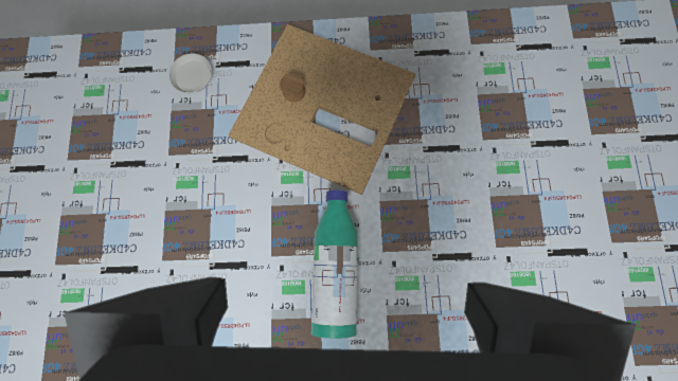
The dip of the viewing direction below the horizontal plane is 78 deg.
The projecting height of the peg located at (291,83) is 2.4 cm.
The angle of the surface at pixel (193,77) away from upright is 90 deg.
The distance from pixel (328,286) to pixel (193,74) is 39.2 cm.
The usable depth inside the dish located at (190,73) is 1.0 cm.
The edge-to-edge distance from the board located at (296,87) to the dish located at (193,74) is 6.8 cm.
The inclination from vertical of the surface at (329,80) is 90 deg.
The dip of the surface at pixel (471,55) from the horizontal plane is 0 deg.
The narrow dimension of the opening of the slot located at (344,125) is 2.9 cm.
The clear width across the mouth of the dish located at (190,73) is 6.4 cm.
